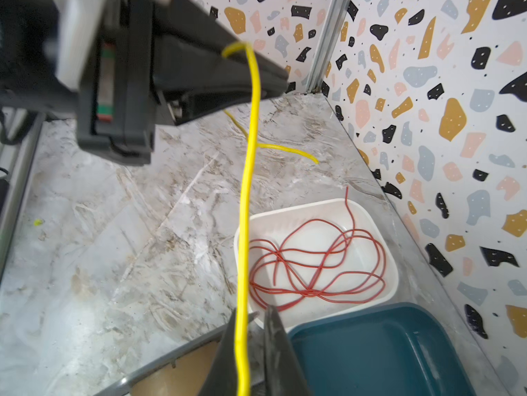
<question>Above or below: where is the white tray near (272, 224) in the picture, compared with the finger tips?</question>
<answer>above</answer>
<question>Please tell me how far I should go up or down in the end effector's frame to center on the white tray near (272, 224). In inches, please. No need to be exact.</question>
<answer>down: 6</answer>
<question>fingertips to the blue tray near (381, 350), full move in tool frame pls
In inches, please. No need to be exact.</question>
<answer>right: 8 / down: 11 / forward: 6</answer>
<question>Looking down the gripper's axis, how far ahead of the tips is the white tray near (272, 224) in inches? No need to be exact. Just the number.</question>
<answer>11</answer>
